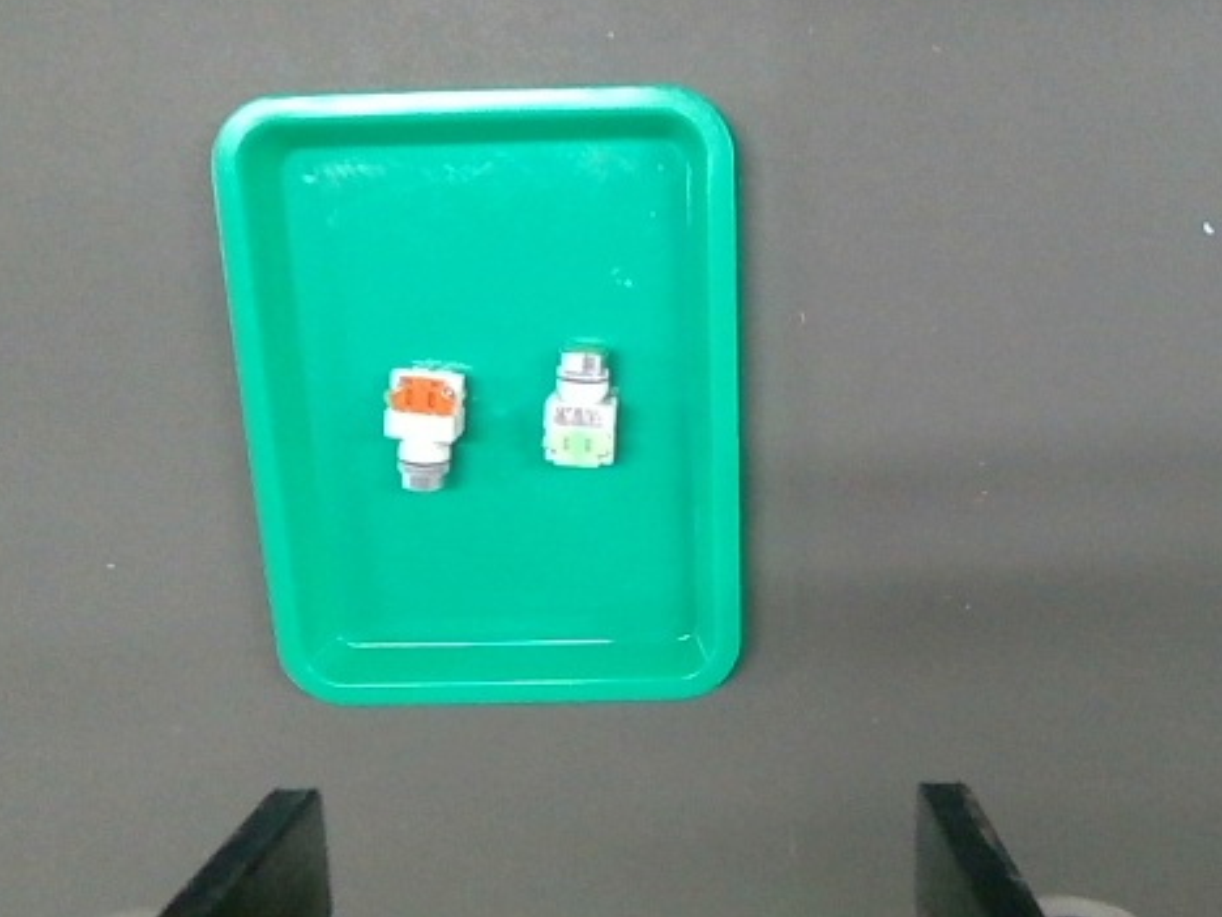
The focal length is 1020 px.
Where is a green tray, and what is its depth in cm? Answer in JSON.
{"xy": [486, 231], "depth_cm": 54.1}
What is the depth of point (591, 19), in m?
0.516
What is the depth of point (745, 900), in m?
0.647
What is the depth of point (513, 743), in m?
0.619
